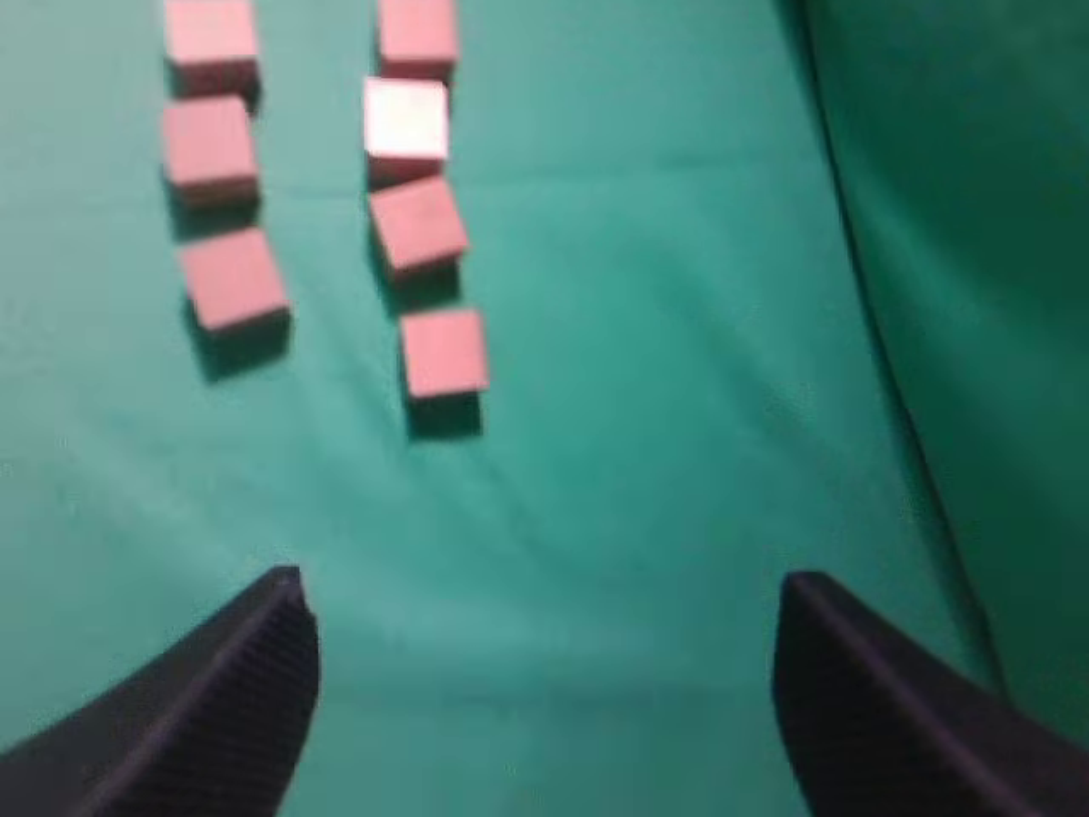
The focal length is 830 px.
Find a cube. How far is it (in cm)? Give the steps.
Position in the image: (235, 278)
Opposite edges: (187, 295), (278, 268)
Size in the image = sqrt((278 - 187)**2 + (295 - 268)**2) = 95 px
Physical size ~ 3.3 cm
Depth = focal length * physical size / size in the image = 830 * 3.3 / 95 = 28.8 cm
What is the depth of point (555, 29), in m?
0.374
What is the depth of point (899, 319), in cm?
37.3
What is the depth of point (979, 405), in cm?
34.1
